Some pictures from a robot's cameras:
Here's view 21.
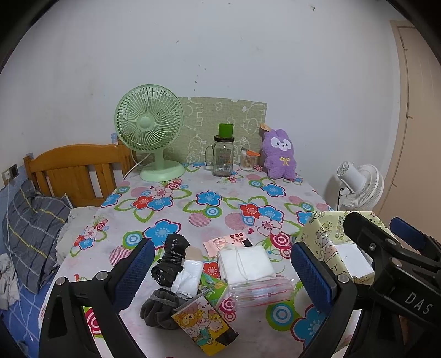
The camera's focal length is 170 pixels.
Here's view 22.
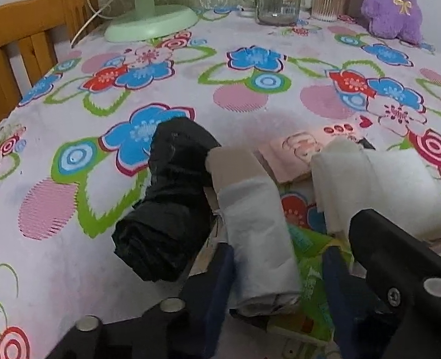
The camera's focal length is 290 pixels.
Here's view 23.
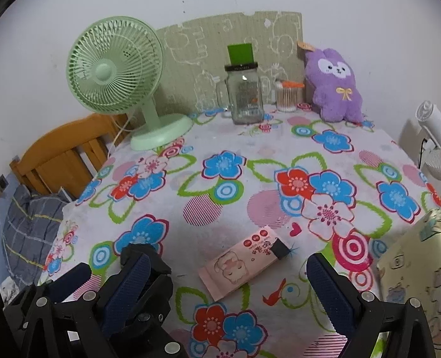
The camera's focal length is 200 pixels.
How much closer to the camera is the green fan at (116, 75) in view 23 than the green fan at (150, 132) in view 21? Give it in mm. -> 150 millimetres
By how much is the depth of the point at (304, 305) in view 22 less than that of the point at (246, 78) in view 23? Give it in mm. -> 252 millimetres
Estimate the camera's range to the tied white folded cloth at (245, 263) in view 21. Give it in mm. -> 261 millimetres
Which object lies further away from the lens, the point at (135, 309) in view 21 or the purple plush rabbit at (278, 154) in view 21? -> the purple plush rabbit at (278, 154) in view 21
